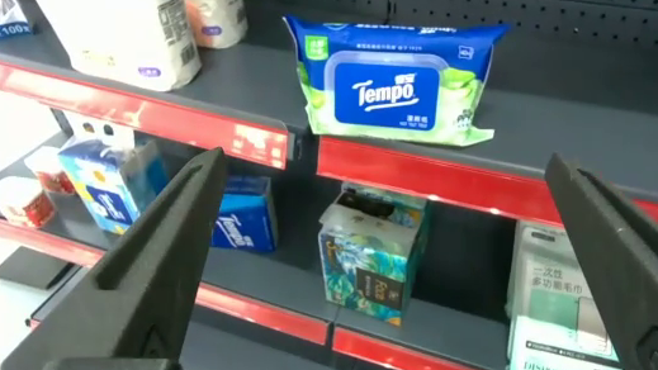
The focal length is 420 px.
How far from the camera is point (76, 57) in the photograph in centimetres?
50.3

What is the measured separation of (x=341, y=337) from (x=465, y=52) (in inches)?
19.76

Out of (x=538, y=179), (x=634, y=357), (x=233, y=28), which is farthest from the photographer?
(x=233, y=28)

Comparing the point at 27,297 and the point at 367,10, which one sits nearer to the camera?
the point at 367,10

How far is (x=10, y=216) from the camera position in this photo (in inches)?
37.15

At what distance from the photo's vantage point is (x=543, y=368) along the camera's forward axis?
587mm

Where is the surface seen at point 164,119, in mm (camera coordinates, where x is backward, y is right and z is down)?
(-476, -182, -72)

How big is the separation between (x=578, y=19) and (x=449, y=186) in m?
0.34

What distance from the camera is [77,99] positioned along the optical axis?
0.52 m

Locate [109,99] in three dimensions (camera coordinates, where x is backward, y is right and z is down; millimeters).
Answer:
(-501, -253, -99)

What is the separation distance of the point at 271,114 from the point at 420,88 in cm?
15.6

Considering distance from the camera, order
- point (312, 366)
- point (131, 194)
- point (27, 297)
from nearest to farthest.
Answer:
1. point (131, 194)
2. point (312, 366)
3. point (27, 297)

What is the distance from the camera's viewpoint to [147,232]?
9.5 centimetres

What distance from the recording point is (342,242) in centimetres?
58.4

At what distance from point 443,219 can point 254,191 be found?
378 mm

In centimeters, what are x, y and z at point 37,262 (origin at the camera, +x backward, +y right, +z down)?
(-179.4, -119.2, 32.0)

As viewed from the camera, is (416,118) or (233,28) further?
(233,28)

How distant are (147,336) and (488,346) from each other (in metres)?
0.68

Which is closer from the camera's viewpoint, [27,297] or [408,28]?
[408,28]

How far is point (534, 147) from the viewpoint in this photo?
1.272 ft

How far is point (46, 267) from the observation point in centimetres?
177.9

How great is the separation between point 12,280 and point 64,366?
82.69 inches

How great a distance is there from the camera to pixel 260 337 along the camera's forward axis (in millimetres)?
957
